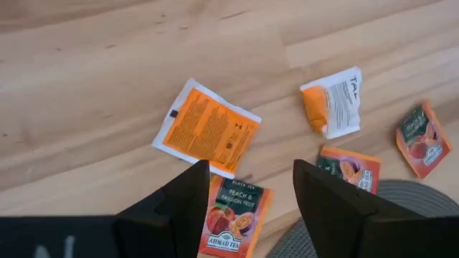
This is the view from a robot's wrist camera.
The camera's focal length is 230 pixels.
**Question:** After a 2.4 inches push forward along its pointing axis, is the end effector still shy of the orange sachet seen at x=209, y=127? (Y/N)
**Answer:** Y

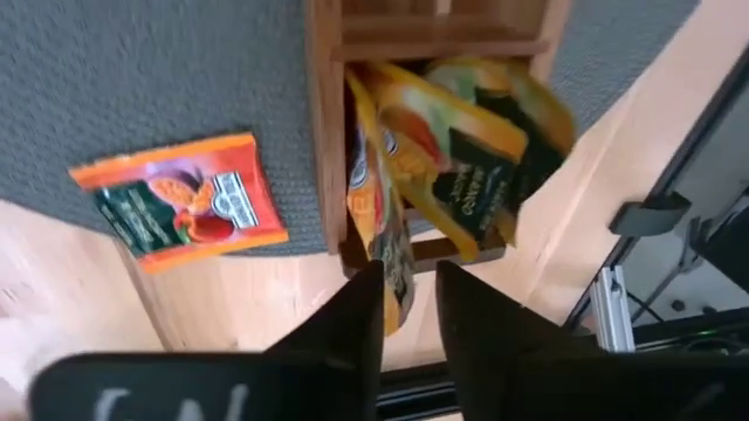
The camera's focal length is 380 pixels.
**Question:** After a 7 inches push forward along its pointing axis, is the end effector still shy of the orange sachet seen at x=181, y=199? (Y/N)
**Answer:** N

